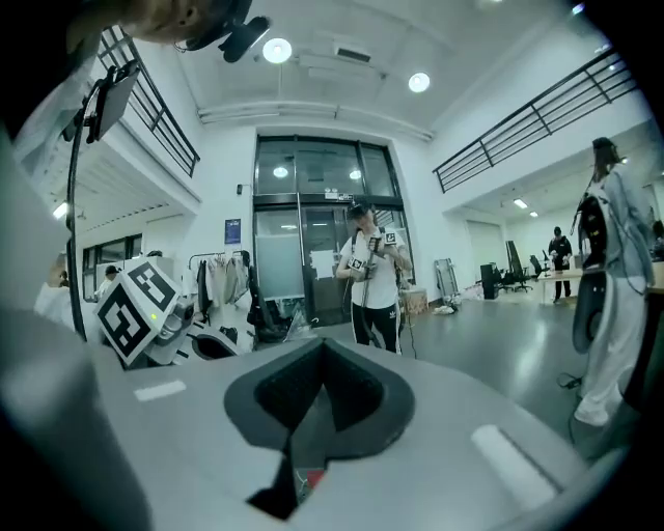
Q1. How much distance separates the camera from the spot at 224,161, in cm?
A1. 253.7

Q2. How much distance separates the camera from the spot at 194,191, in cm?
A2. 206.7

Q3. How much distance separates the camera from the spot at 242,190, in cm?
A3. 257.6

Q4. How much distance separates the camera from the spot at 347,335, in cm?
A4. 239.0

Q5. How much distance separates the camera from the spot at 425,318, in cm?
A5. 251.5

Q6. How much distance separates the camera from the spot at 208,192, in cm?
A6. 241.6

